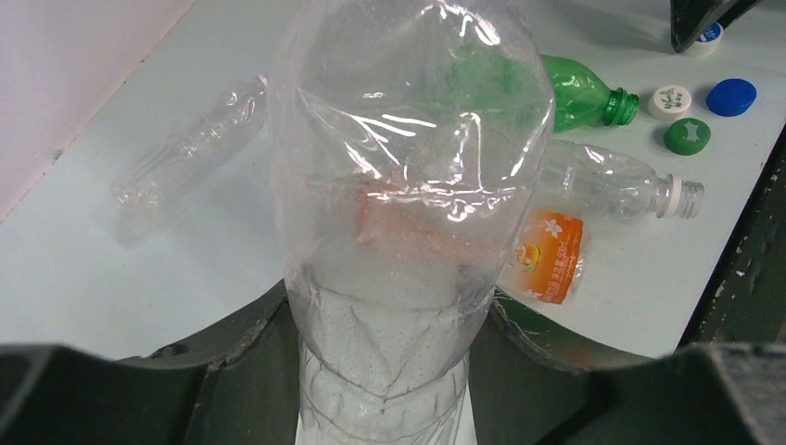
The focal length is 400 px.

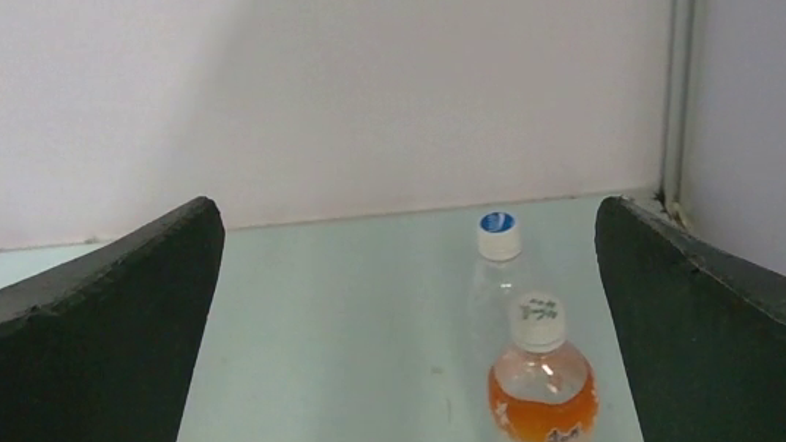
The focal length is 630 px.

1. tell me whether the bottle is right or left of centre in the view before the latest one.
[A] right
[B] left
A
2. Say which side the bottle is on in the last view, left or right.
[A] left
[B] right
B
